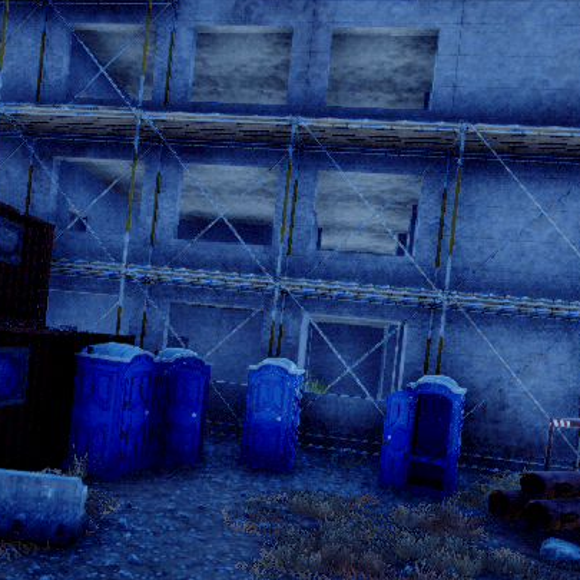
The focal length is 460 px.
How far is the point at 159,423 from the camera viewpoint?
30.2ft

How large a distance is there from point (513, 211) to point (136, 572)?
12.2 metres

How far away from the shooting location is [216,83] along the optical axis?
1830cm

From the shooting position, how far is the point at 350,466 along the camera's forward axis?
34.8 ft

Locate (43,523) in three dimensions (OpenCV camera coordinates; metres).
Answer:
(-3.08, 2.92, 5.29)

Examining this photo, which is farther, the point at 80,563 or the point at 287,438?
the point at 287,438

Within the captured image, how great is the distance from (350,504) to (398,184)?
10498mm

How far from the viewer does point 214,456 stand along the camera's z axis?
1030 cm

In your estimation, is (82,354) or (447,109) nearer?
(82,354)

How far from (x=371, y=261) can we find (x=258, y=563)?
29.9 feet

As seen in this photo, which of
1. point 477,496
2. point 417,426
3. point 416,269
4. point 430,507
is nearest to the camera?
point 430,507

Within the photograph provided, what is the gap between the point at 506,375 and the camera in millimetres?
12114

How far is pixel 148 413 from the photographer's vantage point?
8903 millimetres

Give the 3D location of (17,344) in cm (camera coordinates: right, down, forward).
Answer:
(-438, 92, 721)

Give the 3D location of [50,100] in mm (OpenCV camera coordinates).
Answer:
(-7268, -5567, 14687)

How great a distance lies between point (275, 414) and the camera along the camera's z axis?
9.82 metres

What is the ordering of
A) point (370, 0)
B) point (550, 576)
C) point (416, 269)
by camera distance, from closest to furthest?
point (550, 576) → point (416, 269) → point (370, 0)

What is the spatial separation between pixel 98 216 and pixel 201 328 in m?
6.61

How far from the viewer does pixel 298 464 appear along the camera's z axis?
406 inches

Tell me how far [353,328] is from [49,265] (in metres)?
16.2

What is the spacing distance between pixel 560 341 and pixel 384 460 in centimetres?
646

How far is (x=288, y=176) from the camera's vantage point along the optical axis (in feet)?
38.3
